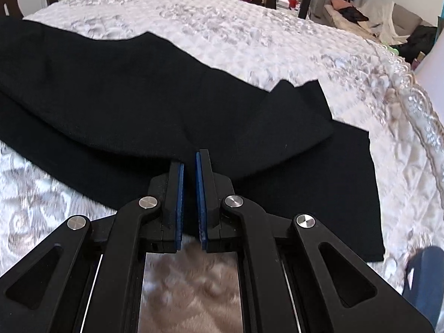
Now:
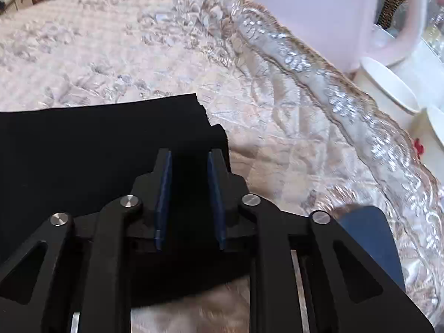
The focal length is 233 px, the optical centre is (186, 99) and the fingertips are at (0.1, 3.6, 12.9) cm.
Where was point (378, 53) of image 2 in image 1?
out of view
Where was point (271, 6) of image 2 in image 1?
[430, 95]
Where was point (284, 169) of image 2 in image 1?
[402, 207]
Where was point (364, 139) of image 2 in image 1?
out of view
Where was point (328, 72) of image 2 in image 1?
out of view
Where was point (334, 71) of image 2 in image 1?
out of view
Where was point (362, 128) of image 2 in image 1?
out of view
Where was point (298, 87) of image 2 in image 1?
[427, 157]
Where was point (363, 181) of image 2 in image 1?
[439, 236]
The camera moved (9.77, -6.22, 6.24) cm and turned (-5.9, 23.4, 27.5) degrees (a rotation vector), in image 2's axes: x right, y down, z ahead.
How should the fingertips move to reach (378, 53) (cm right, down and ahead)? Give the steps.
In image 1: out of view, so can't triangulate
Depth ≈ 16.2 cm
Right of the camera ≈ 18.3 cm
Down from the camera ≈ -4.4 cm
Offset = (right, down, depth) − fingertips = (18.3, -4.4, 16.2) − (0.1, 3.6, 12.9) = (18.2, -8.0, 3.3) cm
Would closing now pinch that exact spot? no
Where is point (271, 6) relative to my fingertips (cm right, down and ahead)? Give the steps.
In image 1: (430, 95)
Lens distortion: too large to triangulate
Depth ≈ 21.7 cm
Right of the camera ≈ 8.9 cm
Down from the camera ≈ -9.6 cm
Offset = (right, down, depth) − fingertips = (8.9, -9.6, 21.7) − (0.1, 3.6, 12.9) = (8.8, -13.2, 8.8) cm
Would closing now pinch that exact spot? no
